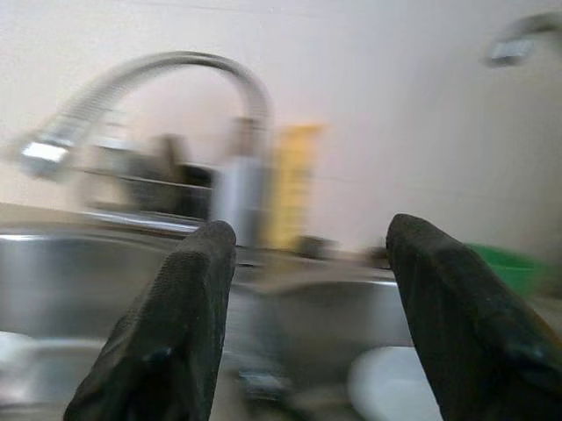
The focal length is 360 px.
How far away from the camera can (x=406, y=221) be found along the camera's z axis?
97 mm

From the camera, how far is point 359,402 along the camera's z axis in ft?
1.380

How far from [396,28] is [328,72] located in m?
0.111

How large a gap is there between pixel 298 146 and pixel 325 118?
66 mm

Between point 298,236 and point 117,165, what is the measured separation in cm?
28.4

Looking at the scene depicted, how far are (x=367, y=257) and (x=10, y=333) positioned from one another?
482 mm

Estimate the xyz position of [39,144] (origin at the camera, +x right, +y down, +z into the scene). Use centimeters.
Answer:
(-21.4, -5.5, 31.2)

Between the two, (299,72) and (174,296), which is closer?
(174,296)

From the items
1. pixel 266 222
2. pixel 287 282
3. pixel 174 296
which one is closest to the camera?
pixel 174 296

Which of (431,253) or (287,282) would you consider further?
(287,282)

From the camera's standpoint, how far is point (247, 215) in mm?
488

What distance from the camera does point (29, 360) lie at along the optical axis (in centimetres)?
42.4

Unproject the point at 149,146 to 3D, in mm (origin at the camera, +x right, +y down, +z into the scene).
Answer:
(-206, -94, 556)

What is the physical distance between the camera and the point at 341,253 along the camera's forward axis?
21.22 inches

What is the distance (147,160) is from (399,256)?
0.480 m

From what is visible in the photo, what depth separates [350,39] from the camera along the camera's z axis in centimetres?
51.0

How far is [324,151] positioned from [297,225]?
0.390 ft

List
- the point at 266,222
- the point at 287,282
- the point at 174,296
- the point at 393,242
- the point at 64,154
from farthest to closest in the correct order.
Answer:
the point at 266,222
the point at 287,282
the point at 64,154
the point at 393,242
the point at 174,296

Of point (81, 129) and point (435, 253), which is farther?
point (81, 129)

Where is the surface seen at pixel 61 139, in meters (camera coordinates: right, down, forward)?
(-0.201, -0.062, 0.323)

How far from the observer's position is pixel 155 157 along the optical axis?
512mm

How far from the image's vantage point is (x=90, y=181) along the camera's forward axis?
1.882ft

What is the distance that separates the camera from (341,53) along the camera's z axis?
51.3 cm
